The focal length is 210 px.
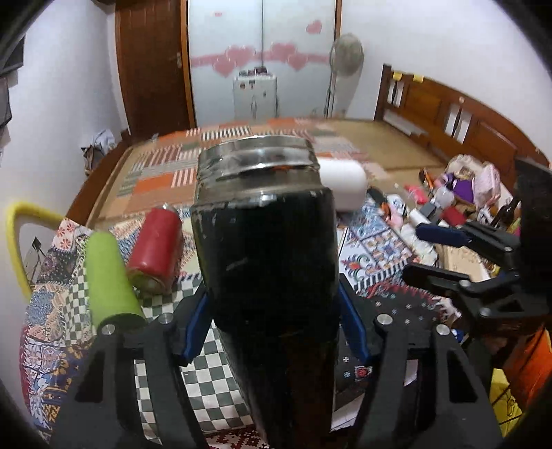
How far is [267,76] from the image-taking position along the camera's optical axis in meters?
1.451

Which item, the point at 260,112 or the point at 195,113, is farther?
the point at 195,113

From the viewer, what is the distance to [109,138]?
1.308m

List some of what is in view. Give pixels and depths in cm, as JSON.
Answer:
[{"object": "black cup", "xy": [266, 249], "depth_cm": 7.7}]

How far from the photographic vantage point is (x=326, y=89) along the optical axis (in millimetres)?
1943

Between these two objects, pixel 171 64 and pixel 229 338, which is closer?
pixel 229 338

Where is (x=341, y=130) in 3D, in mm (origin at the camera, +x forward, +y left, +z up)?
(1200, -406, 582)

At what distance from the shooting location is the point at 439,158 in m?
1.023

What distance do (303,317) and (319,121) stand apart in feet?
4.832

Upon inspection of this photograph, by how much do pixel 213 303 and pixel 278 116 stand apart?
2274 millimetres

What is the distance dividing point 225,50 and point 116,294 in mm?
2118

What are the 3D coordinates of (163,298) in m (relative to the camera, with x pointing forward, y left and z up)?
(0.226, 0.142, -0.095)

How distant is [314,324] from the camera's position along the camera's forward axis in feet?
0.278

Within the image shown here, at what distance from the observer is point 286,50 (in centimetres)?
156.4

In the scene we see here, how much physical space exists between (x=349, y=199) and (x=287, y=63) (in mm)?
2053

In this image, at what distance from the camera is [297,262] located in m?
0.079

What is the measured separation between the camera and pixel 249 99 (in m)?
1.527
